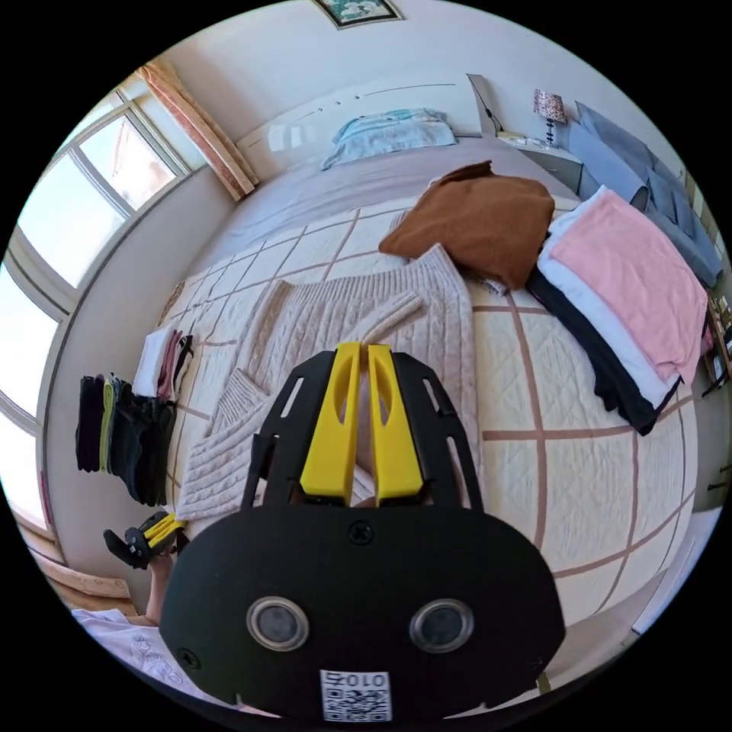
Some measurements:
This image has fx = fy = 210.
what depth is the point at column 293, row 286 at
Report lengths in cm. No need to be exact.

The camera is 49 centimeters from the point at column 293, row 286.

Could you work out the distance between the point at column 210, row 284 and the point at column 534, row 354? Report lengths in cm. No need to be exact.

I'd say 112 centimeters.

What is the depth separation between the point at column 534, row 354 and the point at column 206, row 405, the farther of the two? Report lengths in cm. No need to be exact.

18 centimeters farther.

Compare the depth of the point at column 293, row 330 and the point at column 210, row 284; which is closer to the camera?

The point at column 293, row 330 is closer.

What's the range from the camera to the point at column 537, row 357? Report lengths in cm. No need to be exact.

It's 27 centimeters away.

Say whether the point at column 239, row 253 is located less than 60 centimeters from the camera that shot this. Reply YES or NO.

NO.

